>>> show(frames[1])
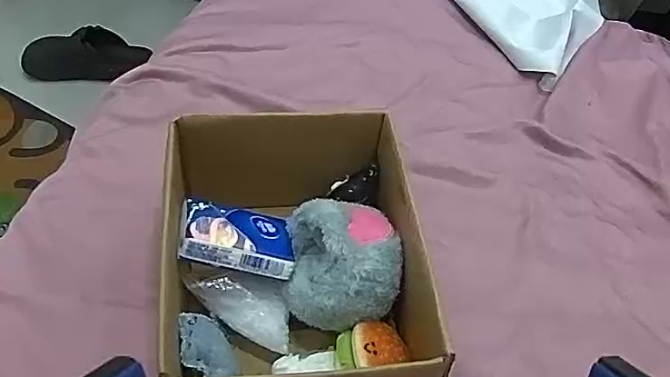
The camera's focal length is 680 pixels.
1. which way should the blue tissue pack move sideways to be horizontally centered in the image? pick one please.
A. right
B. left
A. right
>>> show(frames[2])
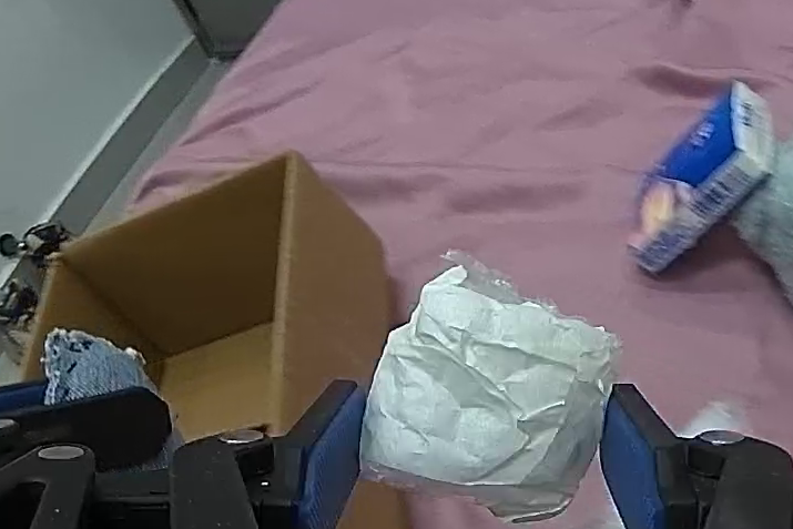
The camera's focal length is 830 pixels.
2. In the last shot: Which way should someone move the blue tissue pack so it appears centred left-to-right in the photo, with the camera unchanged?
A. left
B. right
A. left
